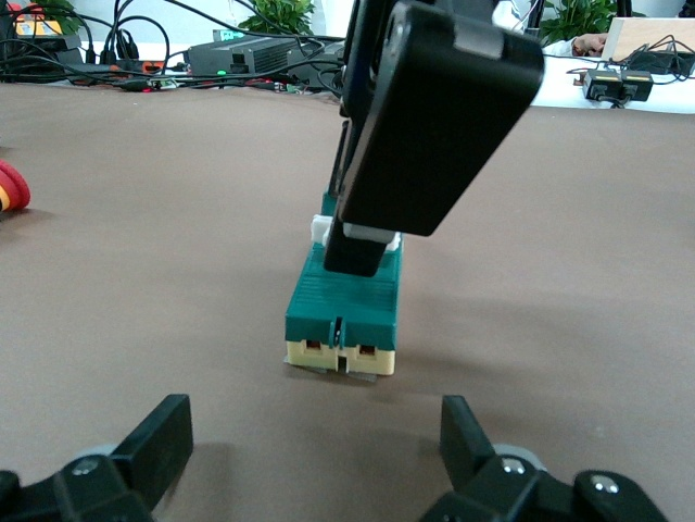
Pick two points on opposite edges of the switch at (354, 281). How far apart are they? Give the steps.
Actual size ~ 4.2 cm
Endpoints: (300, 277), (399, 285)
Size in the image = sqrt((399 - 300)**2 + (285 - 277)**2) = 99 px
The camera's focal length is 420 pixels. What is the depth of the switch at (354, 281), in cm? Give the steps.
Depth = focal length * actual size / size in the image = 420 * 4.2 / 99 = 17.8 cm
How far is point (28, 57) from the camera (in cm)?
73.5
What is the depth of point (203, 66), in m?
0.714
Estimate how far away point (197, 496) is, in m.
0.130
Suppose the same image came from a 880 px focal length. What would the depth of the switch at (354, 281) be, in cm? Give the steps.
Depth = focal length * actual size / size in the image = 880 * 4.2 / 99 = 37.3 cm
